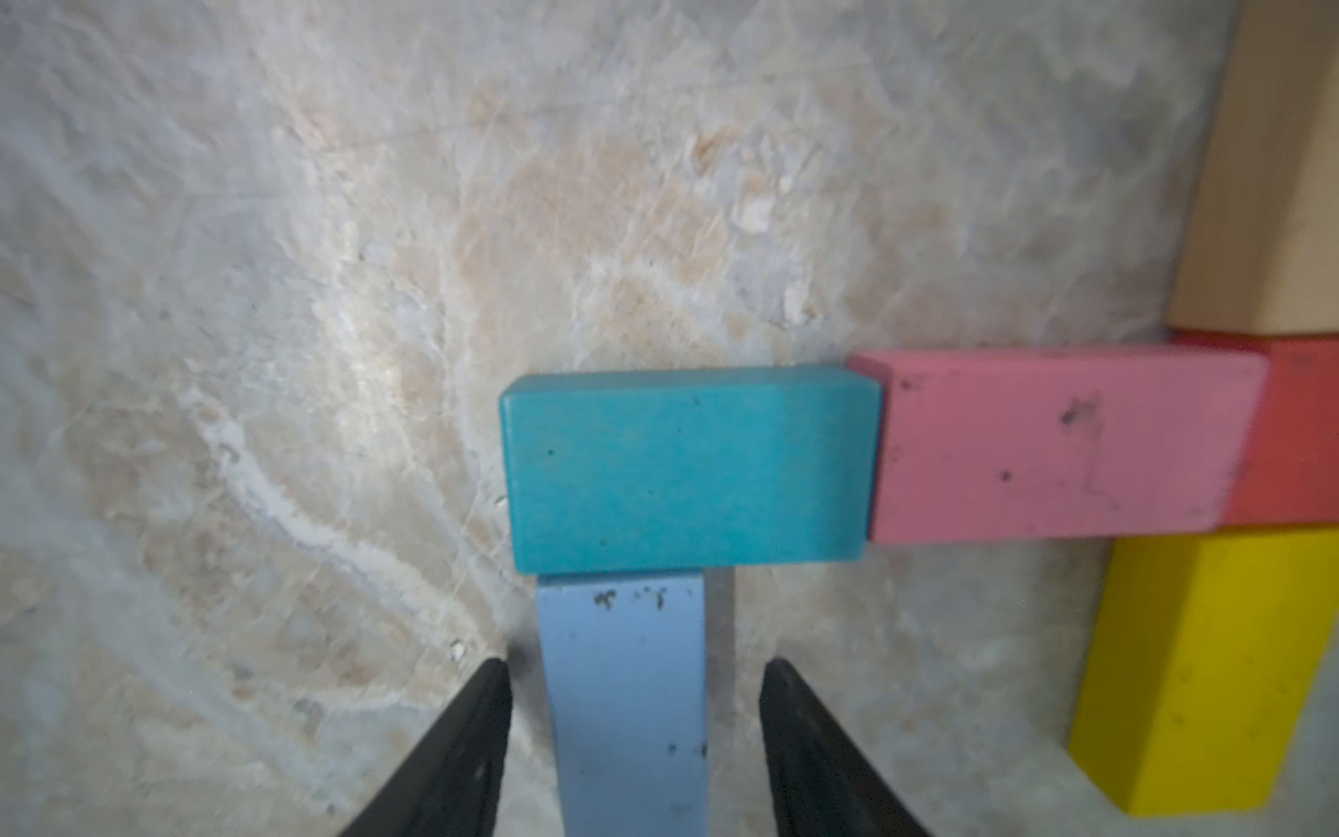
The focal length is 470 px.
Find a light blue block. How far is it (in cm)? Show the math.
Location: (622, 725)
Opposite edges: (549, 707), (706, 703)
Size in the image = sqrt((706 - 549)^2 + (707 - 703)^2) = 157 px
Actual size: about 2.8 cm
Depth = focal length * actual size / size in the image = 470 * 2.8 / 157 = 8.4 cm
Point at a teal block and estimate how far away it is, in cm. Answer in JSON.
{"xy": [689, 470], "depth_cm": 7.6}
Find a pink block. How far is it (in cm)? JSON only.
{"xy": [1050, 441], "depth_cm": 7.6}
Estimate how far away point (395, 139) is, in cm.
7.4
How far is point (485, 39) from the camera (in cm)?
7.1
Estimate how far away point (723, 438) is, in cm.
7.4
